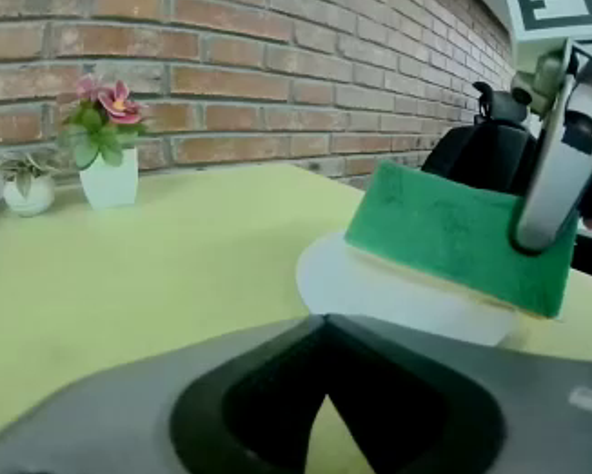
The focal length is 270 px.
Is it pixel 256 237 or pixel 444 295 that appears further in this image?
pixel 256 237

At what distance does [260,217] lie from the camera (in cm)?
30.8

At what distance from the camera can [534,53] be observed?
0.116 meters

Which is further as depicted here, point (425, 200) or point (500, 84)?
point (500, 84)

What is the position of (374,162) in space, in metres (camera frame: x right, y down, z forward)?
(0.227, -0.210, 0.743)

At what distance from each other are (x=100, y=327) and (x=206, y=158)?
1.261 feet

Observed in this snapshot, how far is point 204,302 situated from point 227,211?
0.156 m

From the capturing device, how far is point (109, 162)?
0.246 metres

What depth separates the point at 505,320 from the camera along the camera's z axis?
15.3 centimetres

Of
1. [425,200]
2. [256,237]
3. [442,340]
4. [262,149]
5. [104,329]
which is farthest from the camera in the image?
[262,149]

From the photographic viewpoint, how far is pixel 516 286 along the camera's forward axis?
14.1cm

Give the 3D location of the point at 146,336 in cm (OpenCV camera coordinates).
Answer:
(-8.4, 5.9, 14.7)

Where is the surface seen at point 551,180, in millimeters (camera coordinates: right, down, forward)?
(144, -26, 117)

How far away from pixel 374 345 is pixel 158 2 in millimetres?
516

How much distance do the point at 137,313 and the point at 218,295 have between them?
0.054m

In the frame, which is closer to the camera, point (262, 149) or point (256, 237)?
point (256, 237)

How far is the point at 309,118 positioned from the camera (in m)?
0.563

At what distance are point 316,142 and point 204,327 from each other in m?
0.526

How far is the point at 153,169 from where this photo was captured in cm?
42.9

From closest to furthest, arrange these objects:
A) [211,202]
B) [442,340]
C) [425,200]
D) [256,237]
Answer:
[442,340], [425,200], [256,237], [211,202]

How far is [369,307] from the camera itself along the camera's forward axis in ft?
0.567

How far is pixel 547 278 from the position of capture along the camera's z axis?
0.130 m

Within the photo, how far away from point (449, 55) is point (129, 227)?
1106 millimetres
